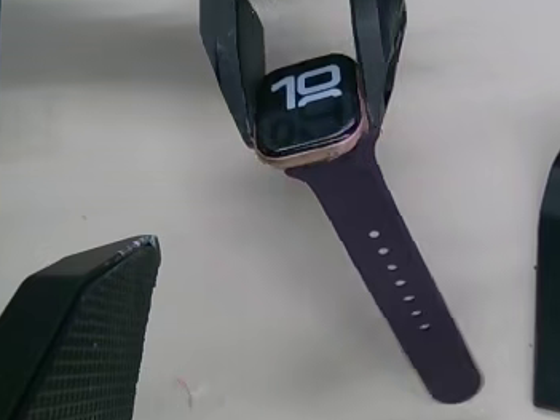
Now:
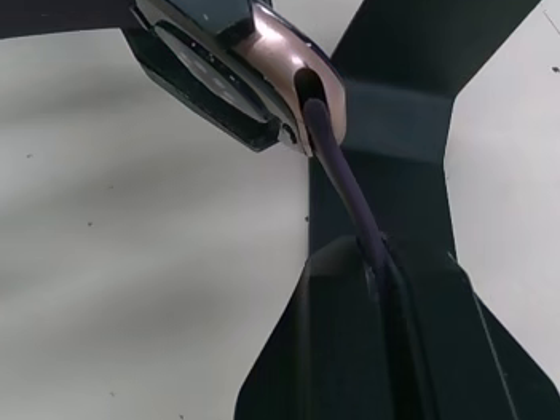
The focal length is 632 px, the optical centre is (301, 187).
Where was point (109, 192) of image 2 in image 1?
hidden
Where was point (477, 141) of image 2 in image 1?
out of view
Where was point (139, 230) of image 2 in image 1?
hidden
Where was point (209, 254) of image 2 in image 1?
[453, 283]
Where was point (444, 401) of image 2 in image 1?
on the gripper
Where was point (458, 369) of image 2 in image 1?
on the gripper
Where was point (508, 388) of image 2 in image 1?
on the gripper
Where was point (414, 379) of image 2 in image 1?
on the gripper
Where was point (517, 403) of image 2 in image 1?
on the gripper
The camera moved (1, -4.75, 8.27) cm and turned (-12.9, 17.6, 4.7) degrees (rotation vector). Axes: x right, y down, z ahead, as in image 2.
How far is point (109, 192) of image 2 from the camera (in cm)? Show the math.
Same point in image 1: hidden, so can't triangulate
Estimated depth ≈ 21.2 cm
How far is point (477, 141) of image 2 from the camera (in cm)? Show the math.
Same point in image 1: out of view, so can't triangulate
Estimated depth ≈ 27.6 cm
